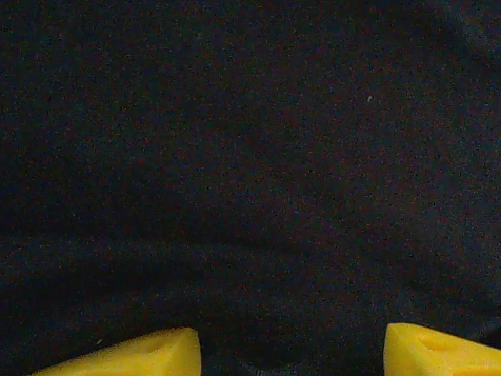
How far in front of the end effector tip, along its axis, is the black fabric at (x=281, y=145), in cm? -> 2.6
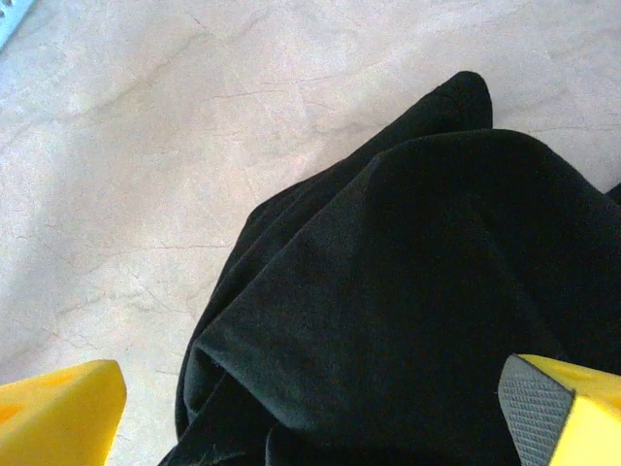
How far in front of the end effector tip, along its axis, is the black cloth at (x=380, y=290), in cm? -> 5.6
